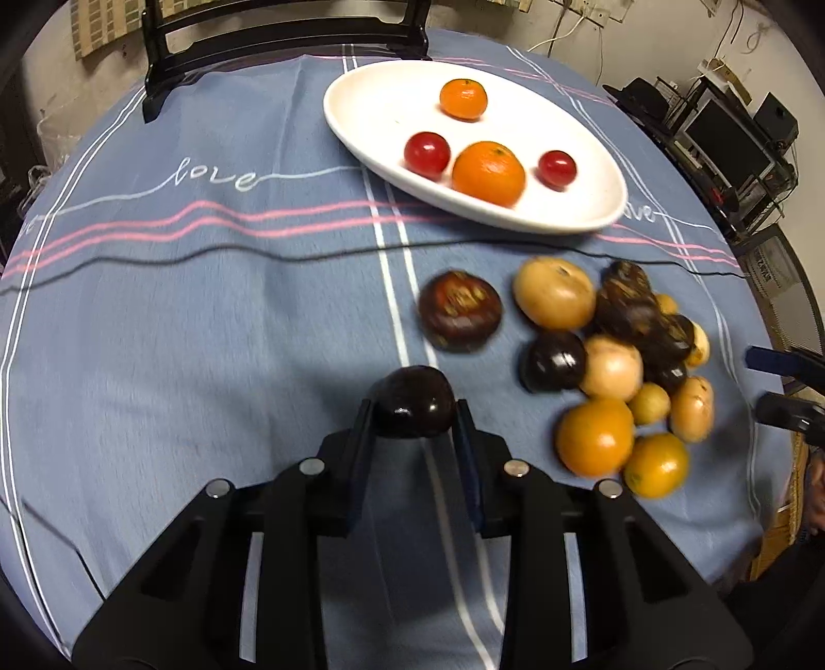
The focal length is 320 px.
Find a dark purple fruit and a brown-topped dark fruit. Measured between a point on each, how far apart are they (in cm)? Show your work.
Dark purple fruit: pixel (413, 401), depth ≈ 11.0 cm
Brown-topped dark fruit: pixel (458, 310), depth ≈ 13.9 cm
Offset in the image plane ≈ 3.9 cm
Depth offset = 13.9 - 11.0 = 2.9 cm
Total distance = √(offset in the image plane² + depth offset²) = √(3.9² + 2.9²) = 4.9 cm
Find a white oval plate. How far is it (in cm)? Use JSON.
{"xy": [372, 93], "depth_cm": 22.4}
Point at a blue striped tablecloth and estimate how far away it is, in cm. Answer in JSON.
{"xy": [205, 308], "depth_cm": 13.2}
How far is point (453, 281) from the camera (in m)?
0.147
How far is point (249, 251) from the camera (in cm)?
14.8
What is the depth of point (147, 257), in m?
0.134
